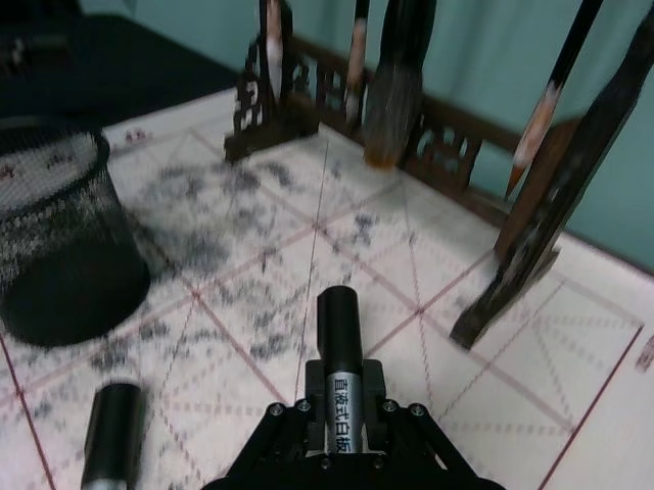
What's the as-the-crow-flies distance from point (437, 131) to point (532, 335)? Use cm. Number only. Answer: 13.2
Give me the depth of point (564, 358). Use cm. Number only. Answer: 21.8
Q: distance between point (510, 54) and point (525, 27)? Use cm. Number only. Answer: 2.0
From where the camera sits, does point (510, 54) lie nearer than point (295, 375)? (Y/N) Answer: N
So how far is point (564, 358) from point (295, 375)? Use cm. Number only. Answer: 14.7
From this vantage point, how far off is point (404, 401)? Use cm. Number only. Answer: 20.2
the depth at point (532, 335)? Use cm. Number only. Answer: 22.9
